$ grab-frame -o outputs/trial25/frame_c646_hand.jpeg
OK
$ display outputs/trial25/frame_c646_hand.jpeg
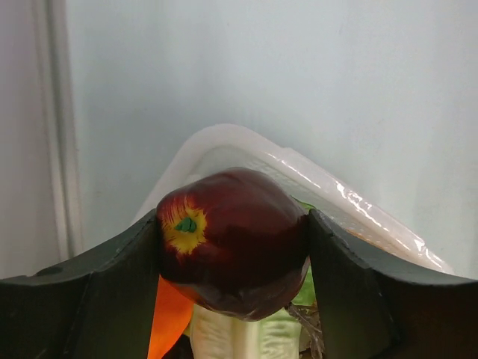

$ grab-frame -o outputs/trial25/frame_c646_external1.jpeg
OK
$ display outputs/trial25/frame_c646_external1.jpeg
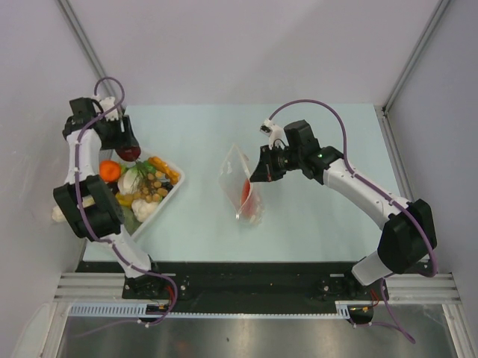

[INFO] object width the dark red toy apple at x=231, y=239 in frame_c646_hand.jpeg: 2.6 inches
